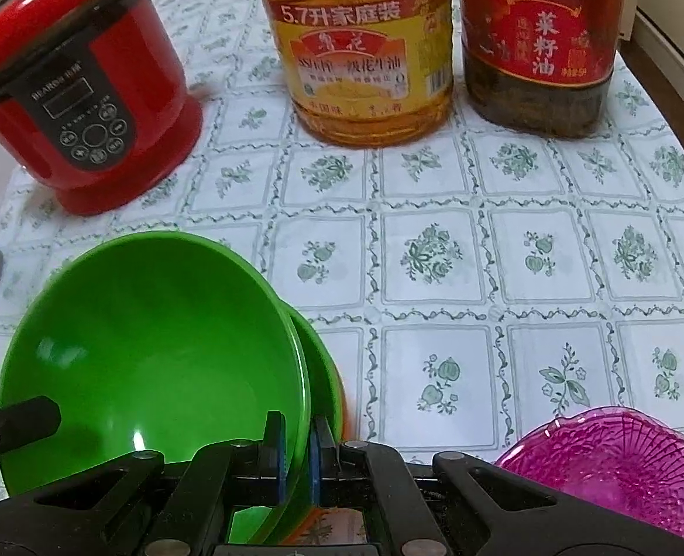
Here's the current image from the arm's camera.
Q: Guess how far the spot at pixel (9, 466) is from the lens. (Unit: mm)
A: 127 mm
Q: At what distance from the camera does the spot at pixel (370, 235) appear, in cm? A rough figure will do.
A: 34 cm
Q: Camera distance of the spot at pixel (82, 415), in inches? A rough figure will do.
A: 7 in
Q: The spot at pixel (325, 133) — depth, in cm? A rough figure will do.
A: 41 cm
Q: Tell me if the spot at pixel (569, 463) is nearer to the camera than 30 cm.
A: yes
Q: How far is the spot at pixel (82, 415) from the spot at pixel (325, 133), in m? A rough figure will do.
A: 0.33 m
